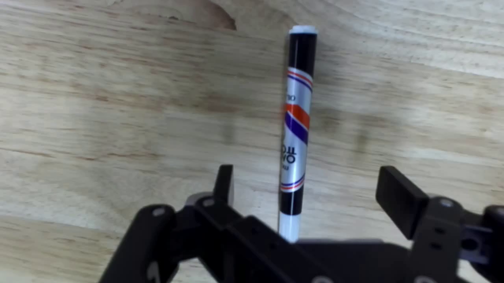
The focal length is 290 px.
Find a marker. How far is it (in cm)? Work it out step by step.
Location: (303, 32)
Opposite edges: (284, 133), (308, 134)
Size in the image = √((308 − 284)² + (134 − 133)²) = 24 px
Actual size ≈ 1.5 cm
Depth = focal length × actual size ÷ size in the image = 290 × 1.5 ÷ 24 = 18.1 cm
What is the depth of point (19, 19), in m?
0.17
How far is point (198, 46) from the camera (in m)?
0.18
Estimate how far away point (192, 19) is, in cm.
17.4
